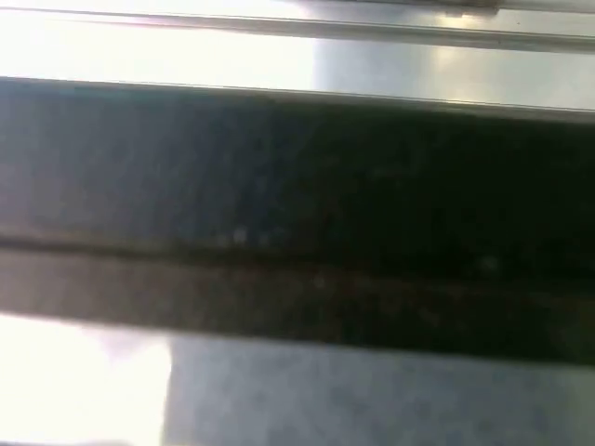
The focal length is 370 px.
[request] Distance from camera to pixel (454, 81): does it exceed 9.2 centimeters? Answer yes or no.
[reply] Yes
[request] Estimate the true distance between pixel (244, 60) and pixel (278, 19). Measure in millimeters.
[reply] About 30 millimeters, straight-line.
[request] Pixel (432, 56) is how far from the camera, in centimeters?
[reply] Its depth is about 19.8 centimeters.
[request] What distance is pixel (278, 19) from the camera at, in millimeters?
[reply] About 201 millimeters.
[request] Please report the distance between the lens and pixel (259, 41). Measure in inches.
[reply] It's roughly 7.9 inches from the lens.
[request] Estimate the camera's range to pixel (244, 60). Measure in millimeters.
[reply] The depth is 201 millimeters.
